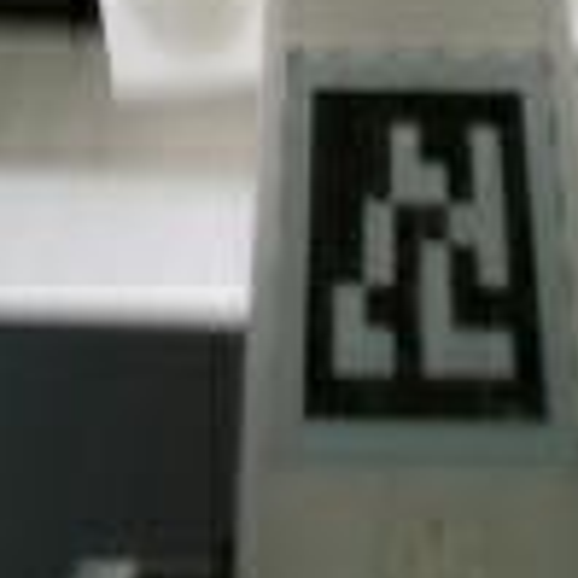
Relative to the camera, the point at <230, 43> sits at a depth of 17.6 centimetres.
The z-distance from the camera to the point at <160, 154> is 17.8 centimetres.
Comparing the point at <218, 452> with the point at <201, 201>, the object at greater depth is the point at <218, 452>.
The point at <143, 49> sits 17.7 centimetres from the camera.
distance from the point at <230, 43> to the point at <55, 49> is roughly 4.1 centimetres
